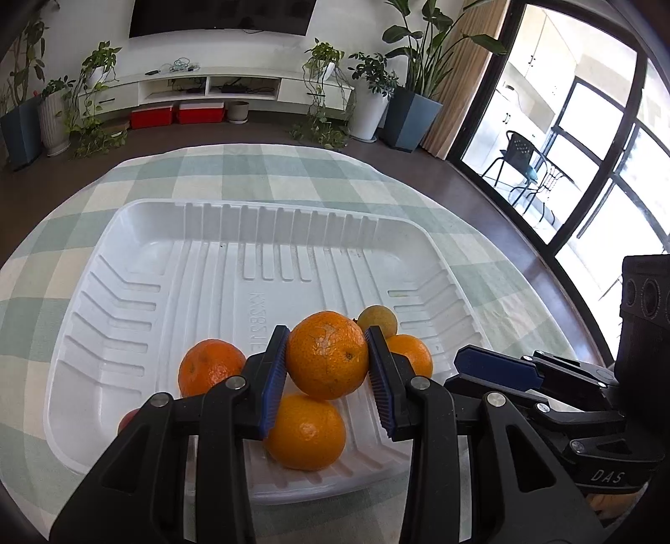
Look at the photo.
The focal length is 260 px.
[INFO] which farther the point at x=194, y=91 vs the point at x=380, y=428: the point at x=194, y=91
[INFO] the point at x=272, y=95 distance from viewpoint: 1.537m
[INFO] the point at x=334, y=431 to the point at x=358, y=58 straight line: 2.192m
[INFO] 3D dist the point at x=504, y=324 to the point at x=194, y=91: 2.106m
